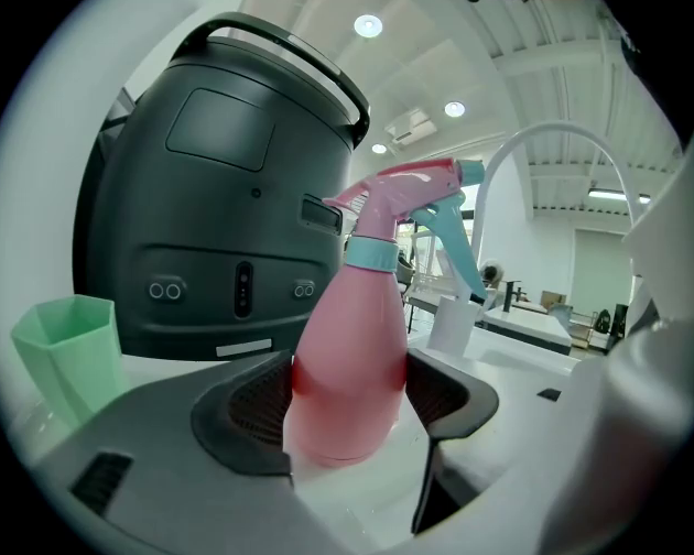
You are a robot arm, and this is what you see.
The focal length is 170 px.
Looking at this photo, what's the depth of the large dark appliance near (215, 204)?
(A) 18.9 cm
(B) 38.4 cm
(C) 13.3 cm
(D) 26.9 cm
(A)
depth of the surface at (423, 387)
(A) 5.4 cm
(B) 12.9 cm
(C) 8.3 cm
(C)
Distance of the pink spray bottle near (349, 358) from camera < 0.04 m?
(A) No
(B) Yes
(A)
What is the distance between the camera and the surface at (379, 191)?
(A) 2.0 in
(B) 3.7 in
(B)
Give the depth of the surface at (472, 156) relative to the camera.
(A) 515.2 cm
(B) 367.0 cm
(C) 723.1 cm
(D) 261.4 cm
(B)
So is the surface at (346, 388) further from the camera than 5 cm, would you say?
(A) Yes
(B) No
(A)
